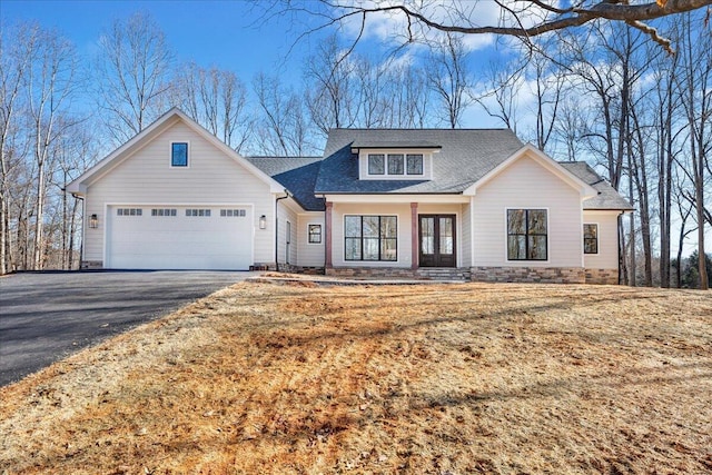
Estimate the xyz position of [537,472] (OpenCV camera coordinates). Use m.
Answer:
(1.05, 1.35, 2.37)

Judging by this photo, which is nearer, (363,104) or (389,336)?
(389,336)

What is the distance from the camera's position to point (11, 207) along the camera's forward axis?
19.9m

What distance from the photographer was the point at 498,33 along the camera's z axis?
17.2ft

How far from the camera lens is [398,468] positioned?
7.92 feet

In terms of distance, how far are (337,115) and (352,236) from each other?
528 inches

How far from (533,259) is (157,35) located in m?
22.8

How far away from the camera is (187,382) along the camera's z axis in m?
3.56

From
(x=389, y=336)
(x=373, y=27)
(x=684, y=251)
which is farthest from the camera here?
(x=684, y=251)

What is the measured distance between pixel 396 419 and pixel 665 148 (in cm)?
2279

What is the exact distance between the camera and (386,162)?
14.7 m

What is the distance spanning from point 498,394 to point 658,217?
77.1ft

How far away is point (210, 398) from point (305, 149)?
2439 centimetres

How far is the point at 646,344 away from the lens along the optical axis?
4.71 meters

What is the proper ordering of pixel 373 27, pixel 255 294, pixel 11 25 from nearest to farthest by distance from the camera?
pixel 373 27 < pixel 255 294 < pixel 11 25

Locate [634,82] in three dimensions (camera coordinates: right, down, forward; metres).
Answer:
(12.78, -7.09, 18.88)

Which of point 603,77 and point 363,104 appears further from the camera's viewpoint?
point 363,104

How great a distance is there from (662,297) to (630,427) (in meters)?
5.93

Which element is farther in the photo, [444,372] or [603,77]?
[603,77]

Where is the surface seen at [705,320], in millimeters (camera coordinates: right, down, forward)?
(4911, 1171, 5777)

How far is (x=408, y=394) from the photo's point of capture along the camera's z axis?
335cm

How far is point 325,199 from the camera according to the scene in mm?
14203

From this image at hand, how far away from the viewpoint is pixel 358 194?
13.7 m
